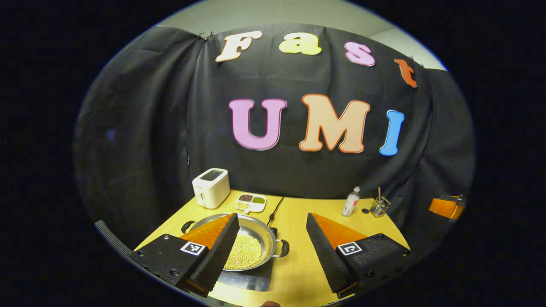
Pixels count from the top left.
The estimated depth of the spot at pixel x=202, y=79 from the camera is 62.8 cm.
A string stretched from the spot at pixel x=190, y=73 to the spot at pixel x=202, y=79 would measure 12.8 cm.
The range from the camera to the spot at pixel x=315, y=137 is 60.6 cm.
The distance between the lens and the spot at pixel x=190, y=73 is 60.6 cm.
